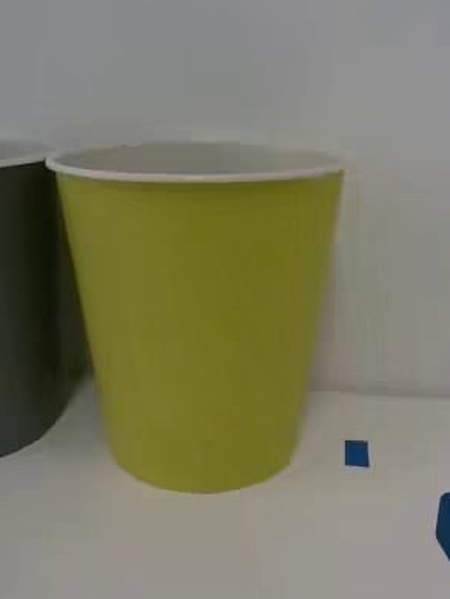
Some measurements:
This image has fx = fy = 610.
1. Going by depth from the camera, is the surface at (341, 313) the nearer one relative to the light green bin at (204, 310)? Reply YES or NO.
NO
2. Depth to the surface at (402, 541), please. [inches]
15.4 in or so.
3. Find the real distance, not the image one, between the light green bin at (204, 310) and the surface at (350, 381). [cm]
That's roughly 25.8 cm.
